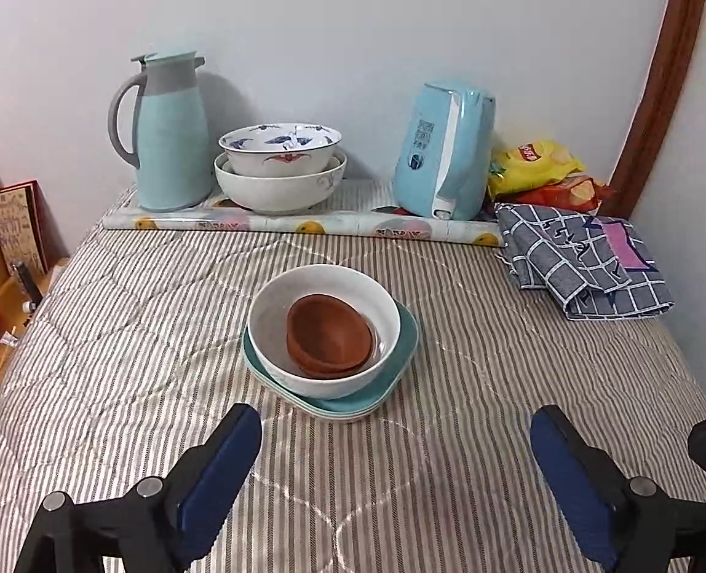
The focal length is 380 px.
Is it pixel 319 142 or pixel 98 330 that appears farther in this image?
pixel 319 142

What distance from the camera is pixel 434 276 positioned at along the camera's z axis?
0.465 metres

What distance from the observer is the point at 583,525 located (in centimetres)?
6.4

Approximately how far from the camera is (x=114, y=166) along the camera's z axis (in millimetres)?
607

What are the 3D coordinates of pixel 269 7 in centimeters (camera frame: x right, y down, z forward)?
(-14.6, -43.9, 46.6)

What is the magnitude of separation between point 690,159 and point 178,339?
0.856 m

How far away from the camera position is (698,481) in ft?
0.797

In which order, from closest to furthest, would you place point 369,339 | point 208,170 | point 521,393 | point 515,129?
point 369,339
point 521,393
point 208,170
point 515,129

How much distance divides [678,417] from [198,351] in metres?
0.555

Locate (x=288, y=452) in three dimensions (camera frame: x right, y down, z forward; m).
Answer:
(-0.055, 0.134, 0.283)

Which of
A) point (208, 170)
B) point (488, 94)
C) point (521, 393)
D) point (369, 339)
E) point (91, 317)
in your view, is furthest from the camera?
point (208, 170)

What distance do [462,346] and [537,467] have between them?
15.0 centimetres

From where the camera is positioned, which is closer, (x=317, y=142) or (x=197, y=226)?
(x=197, y=226)

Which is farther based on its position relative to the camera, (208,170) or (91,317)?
(208,170)

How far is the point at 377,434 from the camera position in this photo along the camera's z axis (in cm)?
30.2

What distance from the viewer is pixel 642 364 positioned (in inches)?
14.73

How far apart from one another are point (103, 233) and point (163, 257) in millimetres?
147

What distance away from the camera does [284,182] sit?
455 mm

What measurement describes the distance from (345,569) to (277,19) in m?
0.686

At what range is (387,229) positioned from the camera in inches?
19.78

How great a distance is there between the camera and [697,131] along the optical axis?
16.91 inches

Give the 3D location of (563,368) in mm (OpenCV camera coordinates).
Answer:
(231, 90, 364)

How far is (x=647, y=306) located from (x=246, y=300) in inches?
21.35
